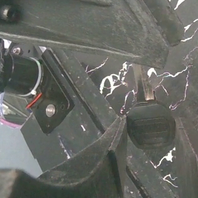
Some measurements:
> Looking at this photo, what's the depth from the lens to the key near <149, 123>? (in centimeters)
14.3 centimeters
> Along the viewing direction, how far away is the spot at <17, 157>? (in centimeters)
49.4 centimeters
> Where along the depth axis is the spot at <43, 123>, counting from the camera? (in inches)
18.1 inches
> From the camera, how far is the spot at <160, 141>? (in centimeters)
14.7 centimeters
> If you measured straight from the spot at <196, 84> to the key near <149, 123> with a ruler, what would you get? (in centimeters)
18.2 centimeters
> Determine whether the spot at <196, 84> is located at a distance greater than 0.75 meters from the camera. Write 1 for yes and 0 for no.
0
